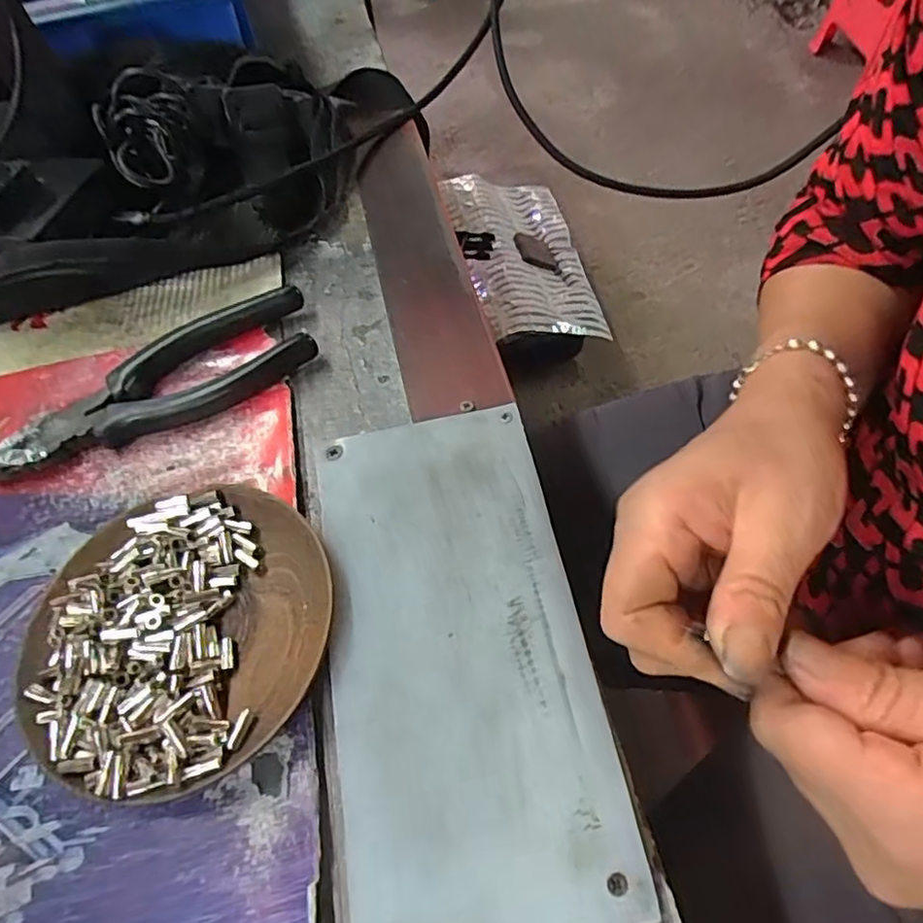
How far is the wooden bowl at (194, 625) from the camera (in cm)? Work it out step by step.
Edge pixels: (24, 643), (328, 643)
Real size ~ 11.7 cm
Size in the image = 328 - 24 = 304 px
Focal length ~ 630 px
Distance = focal length * real size / size in the image = 630 * 11.7 / 304 = 24.2 cm
